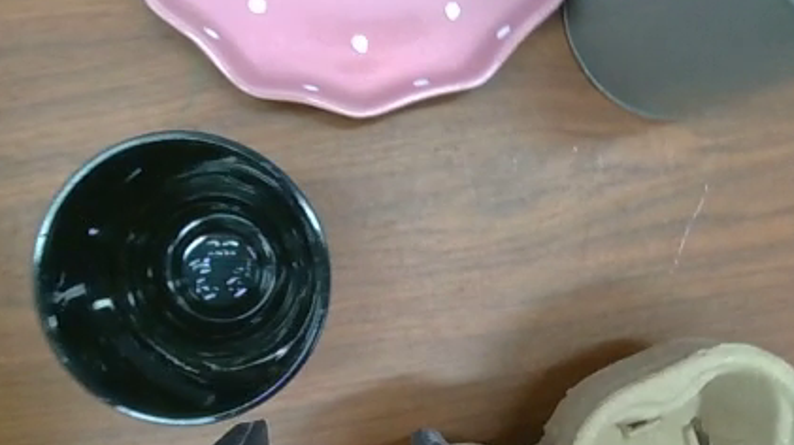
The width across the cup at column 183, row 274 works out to 8.9 cm.
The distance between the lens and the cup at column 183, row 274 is 30.3 cm.
